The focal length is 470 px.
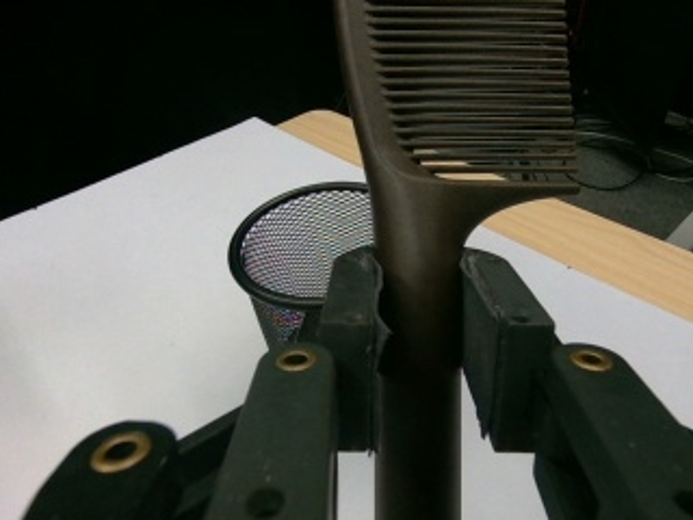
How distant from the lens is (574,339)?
27.4cm

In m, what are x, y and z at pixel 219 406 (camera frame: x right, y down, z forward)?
(-0.072, 0.083, 0.273)

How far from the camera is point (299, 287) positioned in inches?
10.71

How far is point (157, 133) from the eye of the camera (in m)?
0.92

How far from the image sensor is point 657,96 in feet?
4.37

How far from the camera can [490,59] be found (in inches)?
3.73

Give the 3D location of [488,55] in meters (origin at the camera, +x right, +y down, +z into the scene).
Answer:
(0.029, -0.042, 0.095)

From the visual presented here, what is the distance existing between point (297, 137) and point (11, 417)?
0.38 metres

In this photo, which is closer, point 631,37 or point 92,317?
point 92,317

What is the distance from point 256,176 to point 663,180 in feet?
4.91

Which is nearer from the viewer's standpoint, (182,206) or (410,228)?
(410,228)

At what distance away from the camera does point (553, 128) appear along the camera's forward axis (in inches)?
3.74

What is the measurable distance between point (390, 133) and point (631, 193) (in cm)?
160.7

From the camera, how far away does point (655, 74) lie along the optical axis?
4.364 ft

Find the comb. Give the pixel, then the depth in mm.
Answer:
[460, 98], 96 mm

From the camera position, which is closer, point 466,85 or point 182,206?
point 466,85

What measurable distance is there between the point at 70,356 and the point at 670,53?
62.10 inches

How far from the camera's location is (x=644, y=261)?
34.3 centimetres
